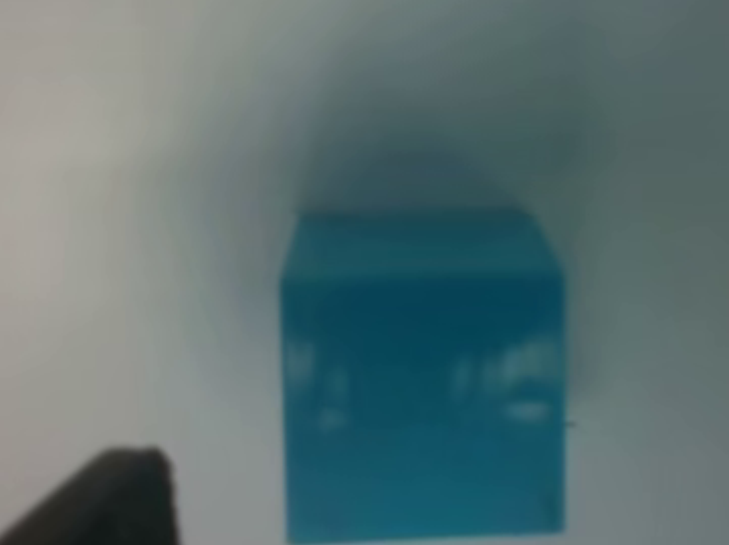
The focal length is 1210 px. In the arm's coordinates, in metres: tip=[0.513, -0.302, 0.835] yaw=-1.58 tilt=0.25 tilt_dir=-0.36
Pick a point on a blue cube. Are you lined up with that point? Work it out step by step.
Blue cube: pixel (425, 374)
Spot straight below the gripper: (508, 348)
Gap right in the picture: about -0.012 m
Gap up in the picture: about -0.003 m
Picture right, in the arm's axes = (cos(yaw), sin(yaw)) = (cos(-1.58), sin(-1.58)) = (-0.009, -1.000)
Picture up, in the arm's axes = (-sin(yaw), cos(yaw)) = (1.000, -0.009)
Move = gap right * picture right + gap up * picture up = -0.012 * (-0.009, -1.000) + (-0.003) * (1.000, -0.009) = (-0.003, 0.012) m
Target = tip + move = (0.513, -0.302) + (-0.003, 0.012) = (0.510, -0.290) m
Length of the move = sqrt((-0.003)^2 + 0.012^2) = 0.012 m
Lined up (within 0.02 m)? 0.012 < 0.02, so yes
